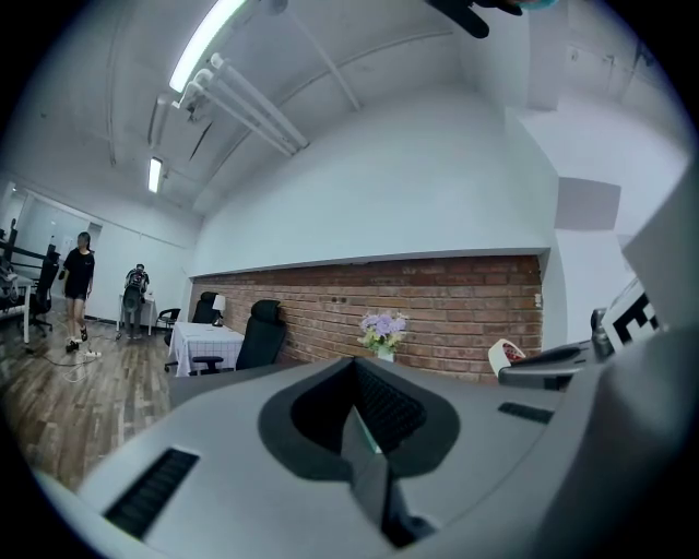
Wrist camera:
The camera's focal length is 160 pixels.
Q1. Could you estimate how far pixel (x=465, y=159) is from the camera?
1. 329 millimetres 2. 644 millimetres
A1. 2.

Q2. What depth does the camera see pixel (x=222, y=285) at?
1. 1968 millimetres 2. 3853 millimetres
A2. 1.

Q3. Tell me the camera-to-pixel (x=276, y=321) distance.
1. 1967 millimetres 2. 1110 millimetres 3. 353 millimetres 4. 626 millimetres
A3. 2.

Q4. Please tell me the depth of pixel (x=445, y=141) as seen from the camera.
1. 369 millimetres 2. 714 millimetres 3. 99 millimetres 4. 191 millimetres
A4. 2.

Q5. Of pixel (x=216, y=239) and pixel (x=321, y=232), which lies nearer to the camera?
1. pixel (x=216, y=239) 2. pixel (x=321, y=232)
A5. 2.

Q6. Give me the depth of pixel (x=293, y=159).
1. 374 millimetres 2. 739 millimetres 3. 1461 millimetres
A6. 3.

